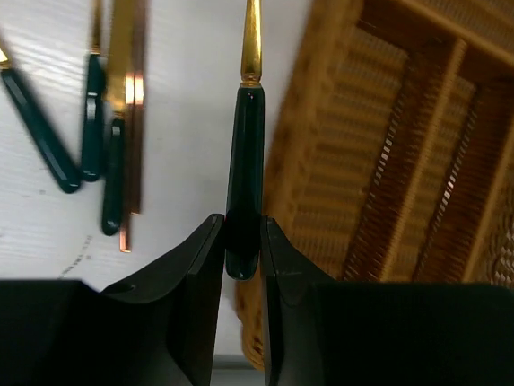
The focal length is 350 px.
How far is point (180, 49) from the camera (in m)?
0.243
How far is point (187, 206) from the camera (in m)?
0.267
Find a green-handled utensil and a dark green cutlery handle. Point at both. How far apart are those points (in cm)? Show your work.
Green-handled utensil: at (93, 117), depth ~ 23.1 cm
Dark green cutlery handle: at (61, 166), depth ~ 22.6 cm
Gap in the image plane ~ 3.8 cm
Depth gap = 23.1 - 22.6 = 0.5 cm
Distance = sqrt(gap in the image plane**2 + depth gap**2) = sqrt(3.8**2 + 0.5**2) = 3.8 cm
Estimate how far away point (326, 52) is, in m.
0.216
